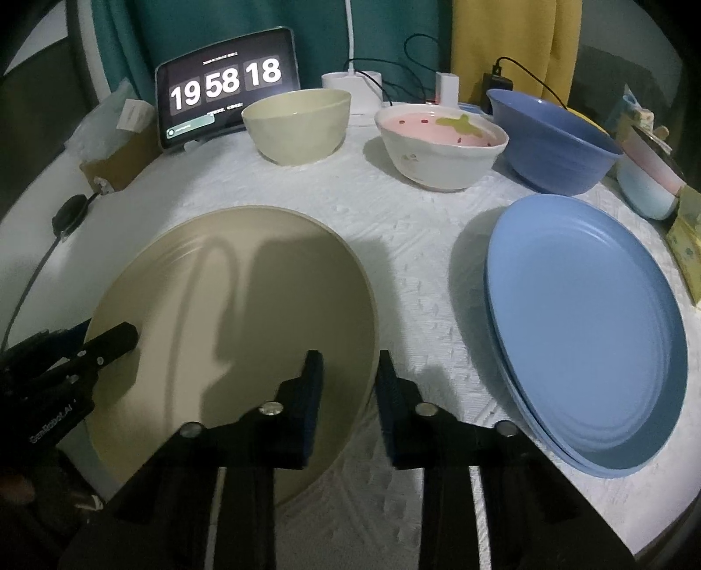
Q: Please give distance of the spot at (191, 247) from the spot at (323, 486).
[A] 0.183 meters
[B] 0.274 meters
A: [A]
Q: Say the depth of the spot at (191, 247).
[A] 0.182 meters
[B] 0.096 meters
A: [A]
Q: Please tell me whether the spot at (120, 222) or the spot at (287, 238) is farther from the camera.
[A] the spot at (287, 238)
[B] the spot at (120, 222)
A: [B]
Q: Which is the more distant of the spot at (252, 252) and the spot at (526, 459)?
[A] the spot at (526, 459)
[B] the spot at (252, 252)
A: [B]
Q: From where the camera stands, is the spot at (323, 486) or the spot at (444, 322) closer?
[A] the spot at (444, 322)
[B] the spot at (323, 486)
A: [B]
